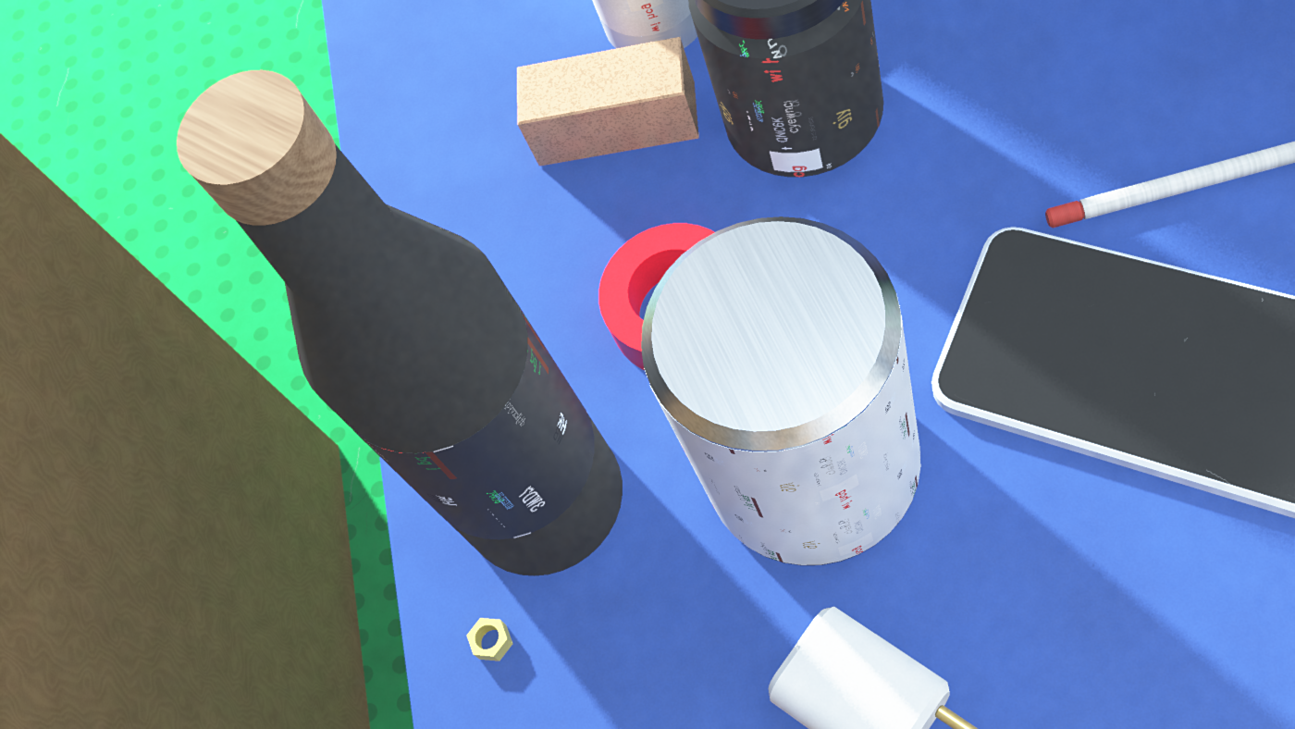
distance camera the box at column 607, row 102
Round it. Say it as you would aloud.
Fifty-four centimetres.
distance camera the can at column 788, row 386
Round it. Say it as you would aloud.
Thirty-nine centimetres.
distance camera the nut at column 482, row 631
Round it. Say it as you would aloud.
Forty-nine centimetres.
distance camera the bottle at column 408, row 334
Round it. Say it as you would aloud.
Thirty-six centimetres.
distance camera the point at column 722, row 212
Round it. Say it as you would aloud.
Fifty-five centimetres.
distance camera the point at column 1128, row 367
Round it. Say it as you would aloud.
Forty-eight centimetres.
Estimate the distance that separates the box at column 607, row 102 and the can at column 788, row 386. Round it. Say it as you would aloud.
Twenty centimetres.
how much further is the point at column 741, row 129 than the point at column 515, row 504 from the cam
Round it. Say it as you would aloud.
Eight centimetres.
